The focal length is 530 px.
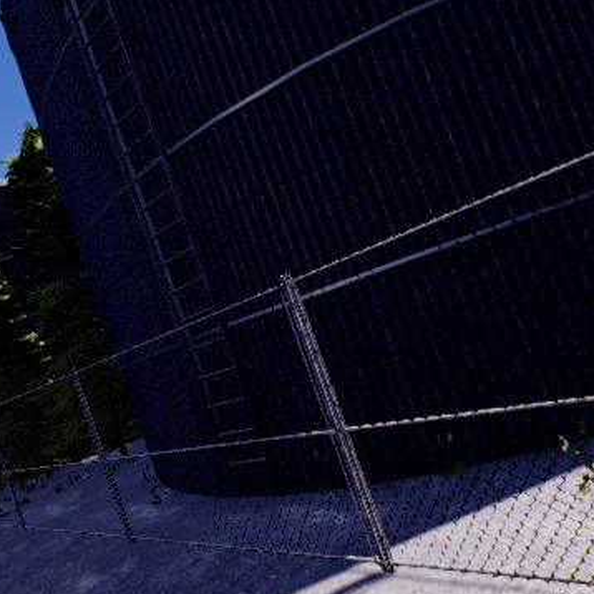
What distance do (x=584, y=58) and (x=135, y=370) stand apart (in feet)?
31.3

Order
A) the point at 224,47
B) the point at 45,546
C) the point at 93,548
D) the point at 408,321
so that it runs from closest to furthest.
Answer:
1. the point at 408,321
2. the point at 224,47
3. the point at 93,548
4. the point at 45,546

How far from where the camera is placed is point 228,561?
676 centimetres

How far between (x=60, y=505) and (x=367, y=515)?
1150 cm

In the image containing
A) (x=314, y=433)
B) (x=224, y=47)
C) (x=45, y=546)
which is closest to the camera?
(x=314, y=433)

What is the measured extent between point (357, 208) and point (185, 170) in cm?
305

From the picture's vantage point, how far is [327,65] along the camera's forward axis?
772 centimetres

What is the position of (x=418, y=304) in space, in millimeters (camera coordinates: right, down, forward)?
(1633, 117, 7585)

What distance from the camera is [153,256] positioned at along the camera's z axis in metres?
8.93

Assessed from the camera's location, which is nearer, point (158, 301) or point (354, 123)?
point (354, 123)

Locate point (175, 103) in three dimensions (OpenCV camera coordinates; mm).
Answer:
(-2057, -3178, 8698)

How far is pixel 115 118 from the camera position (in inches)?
357

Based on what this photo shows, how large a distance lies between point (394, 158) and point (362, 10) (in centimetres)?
208

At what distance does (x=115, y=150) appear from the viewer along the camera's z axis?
31.9 feet

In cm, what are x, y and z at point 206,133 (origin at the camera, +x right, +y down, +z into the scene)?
(-149, -260, 847)

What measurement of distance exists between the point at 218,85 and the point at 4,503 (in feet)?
52.9

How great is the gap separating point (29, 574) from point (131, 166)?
301 inches

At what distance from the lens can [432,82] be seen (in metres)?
7.46

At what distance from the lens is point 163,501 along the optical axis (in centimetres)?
1069

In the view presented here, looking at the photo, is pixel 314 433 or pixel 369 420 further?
pixel 369 420

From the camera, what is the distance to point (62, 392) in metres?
17.6

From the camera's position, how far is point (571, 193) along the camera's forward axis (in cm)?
733
